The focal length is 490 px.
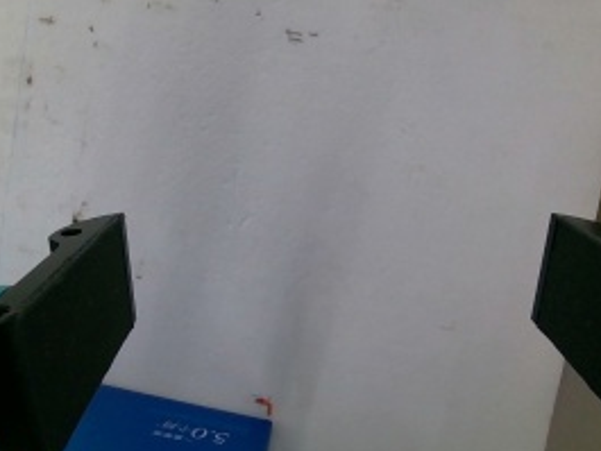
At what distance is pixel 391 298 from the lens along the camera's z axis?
25.0 cm

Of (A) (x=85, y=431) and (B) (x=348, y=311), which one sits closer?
(A) (x=85, y=431)

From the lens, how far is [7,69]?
0.818 feet

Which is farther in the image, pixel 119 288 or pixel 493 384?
pixel 493 384

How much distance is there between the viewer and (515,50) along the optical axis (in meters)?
0.240

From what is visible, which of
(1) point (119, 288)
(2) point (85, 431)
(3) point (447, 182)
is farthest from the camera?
(3) point (447, 182)

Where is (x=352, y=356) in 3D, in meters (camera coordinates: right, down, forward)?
(0.027, 0.067, 0.253)

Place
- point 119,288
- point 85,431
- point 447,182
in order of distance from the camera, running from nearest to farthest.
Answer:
1. point 119,288
2. point 85,431
3. point 447,182

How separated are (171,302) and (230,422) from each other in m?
0.068

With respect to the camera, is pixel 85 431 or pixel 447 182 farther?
pixel 447 182

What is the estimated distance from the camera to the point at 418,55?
0.242m

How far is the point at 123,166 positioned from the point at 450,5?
180mm

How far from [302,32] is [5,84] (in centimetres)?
15.5

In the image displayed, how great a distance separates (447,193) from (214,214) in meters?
0.117

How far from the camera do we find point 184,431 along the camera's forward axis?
23.2cm

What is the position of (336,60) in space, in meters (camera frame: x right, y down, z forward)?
(0.018, -0.082, 0.243)

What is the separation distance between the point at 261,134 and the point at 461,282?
0.408ft

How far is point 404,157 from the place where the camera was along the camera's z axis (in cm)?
24.5

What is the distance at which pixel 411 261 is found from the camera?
248 millimetres

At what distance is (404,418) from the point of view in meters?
0.254

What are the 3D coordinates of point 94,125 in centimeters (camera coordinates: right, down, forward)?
(-10.6, -5.1, 25.0)

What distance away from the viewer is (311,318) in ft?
0.827

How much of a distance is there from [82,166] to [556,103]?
0.783 feet
